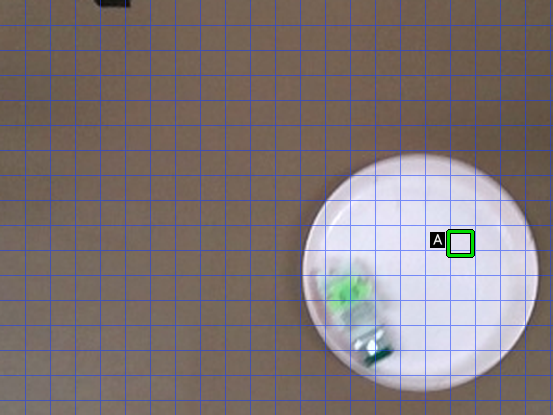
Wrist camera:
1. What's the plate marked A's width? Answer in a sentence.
I'd estimate 7.3 inches.
